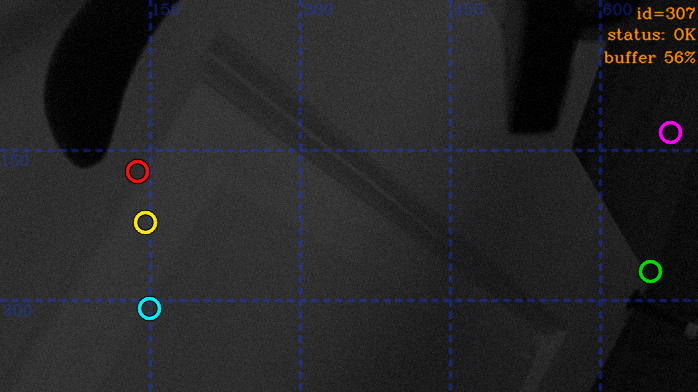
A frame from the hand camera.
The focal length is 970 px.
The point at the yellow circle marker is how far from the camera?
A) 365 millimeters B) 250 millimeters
A
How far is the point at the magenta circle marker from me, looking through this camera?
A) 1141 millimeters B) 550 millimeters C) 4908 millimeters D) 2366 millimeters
A
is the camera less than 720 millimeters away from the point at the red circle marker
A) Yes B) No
A
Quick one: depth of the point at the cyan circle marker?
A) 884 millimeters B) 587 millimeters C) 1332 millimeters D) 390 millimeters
D
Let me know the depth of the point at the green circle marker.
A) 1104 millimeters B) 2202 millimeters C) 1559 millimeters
A
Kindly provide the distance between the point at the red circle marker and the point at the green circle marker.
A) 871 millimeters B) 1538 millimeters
A
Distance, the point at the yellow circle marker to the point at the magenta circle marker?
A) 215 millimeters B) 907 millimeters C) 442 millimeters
B
